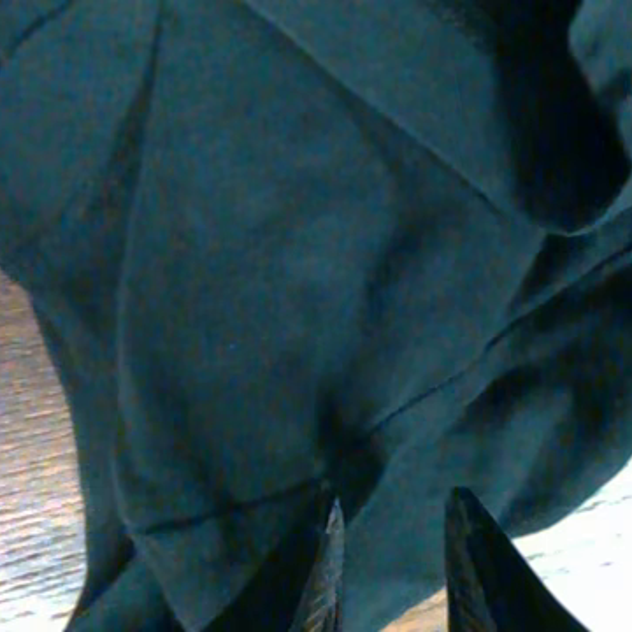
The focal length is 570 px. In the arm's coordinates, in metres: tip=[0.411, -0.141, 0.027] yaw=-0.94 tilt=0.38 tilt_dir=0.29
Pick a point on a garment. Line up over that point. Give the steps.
Garment: pixel (411, 239)
Where the gripper would land: (376, 455)
Offset right in the image: about 0.007 m
Offset up in the image: about 0.048 m
Image right, in the arm's axes = (cos(yaw), sin(yaw)) = (cos(-0.94), sin(-0.94)) = (0.590, -0.808)
Image up, in the arm's axes = (-sin(yaw), cos(yaw)) = (0.808, 0.590)
Move = offset right * image right + offset up * image up = 0.007 * (0.590, -0.808) + 0.048 * (0.808, 0.590) = (0.043, 0.023) m
Target = tip + move = (0.411, -0.141) + (0.043, 0.023) = (0.454, -0.118) m
Distance to move = sqrt(0.043^2 + 0.023^2) = 0.049 m
Lined up before the move (within 0.02 m)? 0.049 >= 0.02, so no
